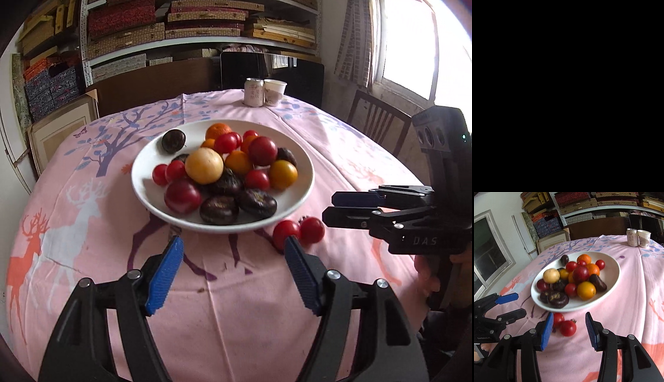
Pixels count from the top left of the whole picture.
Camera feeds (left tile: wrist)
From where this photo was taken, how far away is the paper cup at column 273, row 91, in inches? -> Approximately 19.6 in.
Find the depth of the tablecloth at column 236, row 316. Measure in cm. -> Approximately 13.0 cm.
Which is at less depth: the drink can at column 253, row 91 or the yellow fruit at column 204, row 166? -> The yellow fruit.
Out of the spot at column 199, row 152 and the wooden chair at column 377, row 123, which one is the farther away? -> The wooden chair at column 377, row 123.
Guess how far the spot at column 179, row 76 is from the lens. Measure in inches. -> Approximately 39.0 in.
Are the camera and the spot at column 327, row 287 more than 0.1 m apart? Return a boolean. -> False
